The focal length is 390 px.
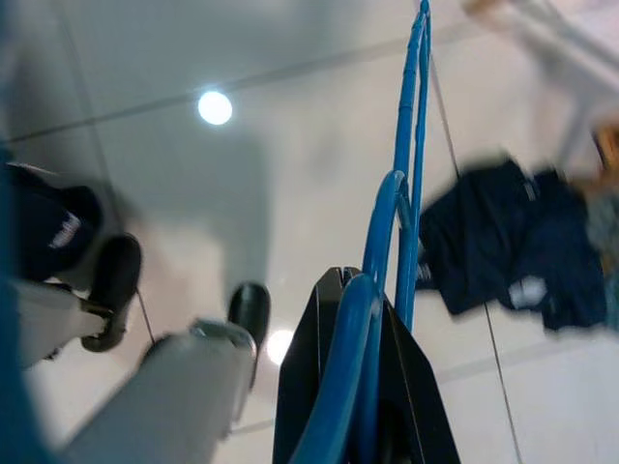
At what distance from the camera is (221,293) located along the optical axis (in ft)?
2.230

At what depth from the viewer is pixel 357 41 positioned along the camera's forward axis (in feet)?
2.217

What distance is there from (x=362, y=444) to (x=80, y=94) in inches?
29.85

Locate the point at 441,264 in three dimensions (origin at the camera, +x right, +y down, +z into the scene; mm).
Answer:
(221, 64, 642)

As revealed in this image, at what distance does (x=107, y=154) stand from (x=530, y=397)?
2.866 feet

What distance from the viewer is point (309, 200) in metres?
0.667

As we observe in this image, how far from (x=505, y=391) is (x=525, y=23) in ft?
2.213

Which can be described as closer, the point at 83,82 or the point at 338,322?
the point at 338,322

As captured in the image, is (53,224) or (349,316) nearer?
(349,316)

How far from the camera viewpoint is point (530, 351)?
0.705 m

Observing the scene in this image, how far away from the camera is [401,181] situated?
11.7 centimetres

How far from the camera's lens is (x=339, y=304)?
0.076 m

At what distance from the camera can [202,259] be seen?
0.677 meters

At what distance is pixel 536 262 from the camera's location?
62.5 cm

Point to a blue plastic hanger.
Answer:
(411,145)

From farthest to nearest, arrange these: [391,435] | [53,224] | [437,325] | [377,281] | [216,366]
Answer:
[437,325] → [53,224] → [216,366] → [377,281] → [391,435]

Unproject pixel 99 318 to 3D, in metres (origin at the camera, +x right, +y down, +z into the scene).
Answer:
(-0.281, 0.125, 0.520)

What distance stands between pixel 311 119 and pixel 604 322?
609 millimetres
